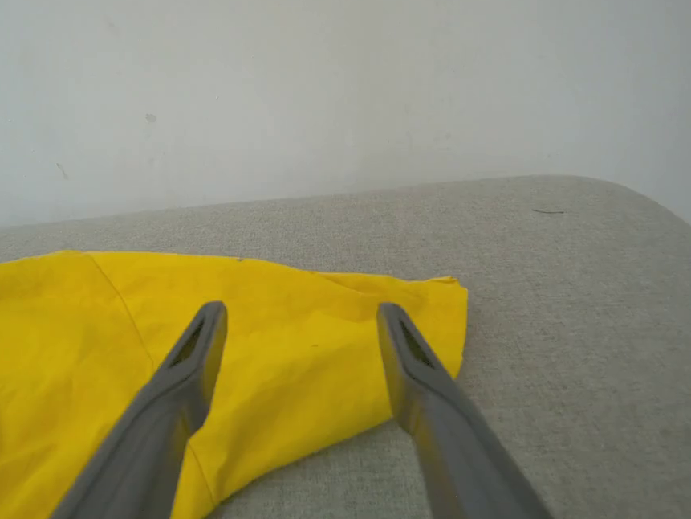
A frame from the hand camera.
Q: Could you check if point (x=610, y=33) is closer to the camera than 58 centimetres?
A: yes
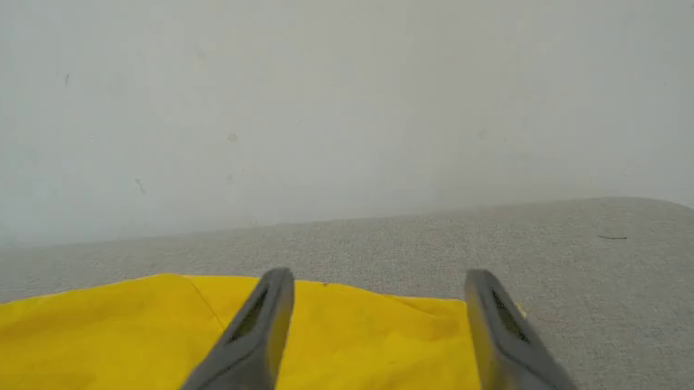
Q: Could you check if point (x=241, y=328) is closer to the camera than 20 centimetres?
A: yes
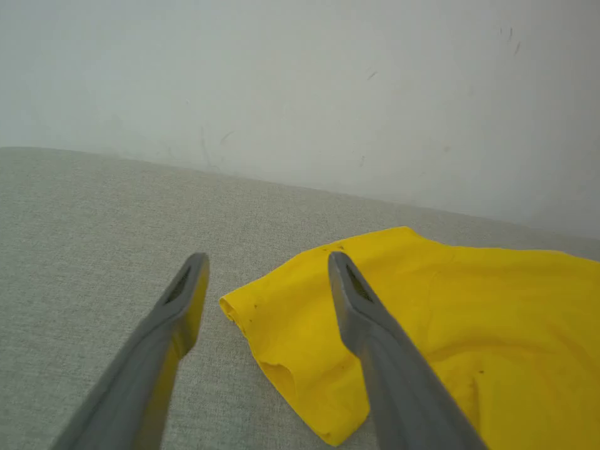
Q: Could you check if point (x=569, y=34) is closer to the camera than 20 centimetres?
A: no
